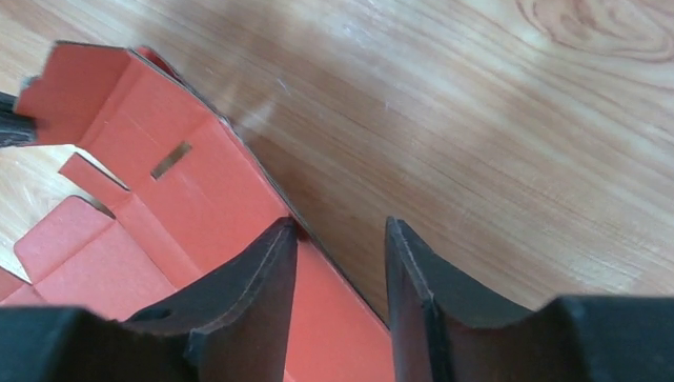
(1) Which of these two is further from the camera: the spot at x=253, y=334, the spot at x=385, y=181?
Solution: The spot at x=385, y=181
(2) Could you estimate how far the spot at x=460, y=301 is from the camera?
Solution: 80 mm
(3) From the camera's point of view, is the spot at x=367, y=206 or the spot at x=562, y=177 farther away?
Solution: The spot at x=367, y=206
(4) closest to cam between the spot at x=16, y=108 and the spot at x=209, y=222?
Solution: The spot at x=16, y=108
